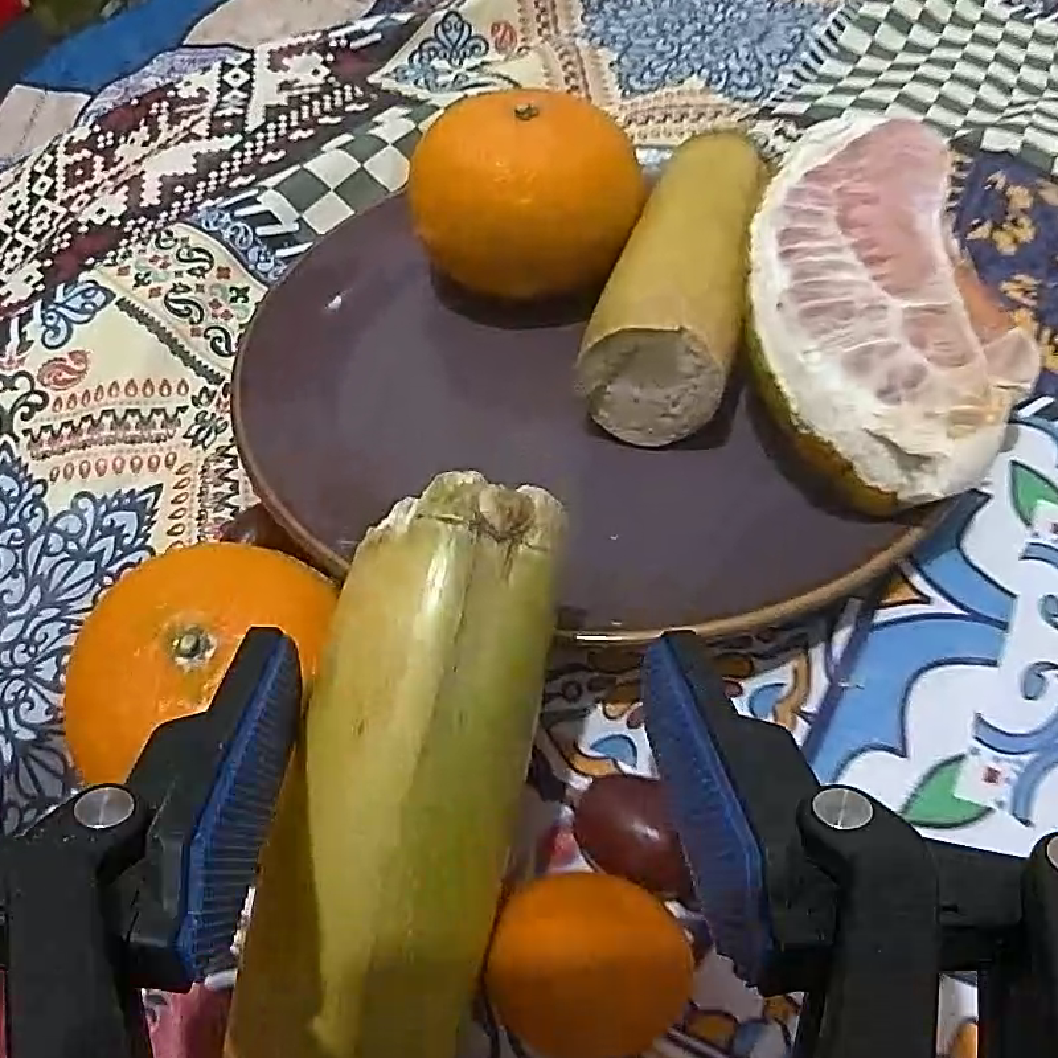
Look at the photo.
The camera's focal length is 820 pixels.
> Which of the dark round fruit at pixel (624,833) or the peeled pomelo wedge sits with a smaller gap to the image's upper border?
the peeled pomelo wedge
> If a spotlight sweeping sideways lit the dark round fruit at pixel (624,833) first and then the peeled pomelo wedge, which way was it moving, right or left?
right
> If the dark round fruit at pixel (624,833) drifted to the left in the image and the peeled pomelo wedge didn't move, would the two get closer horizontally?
no
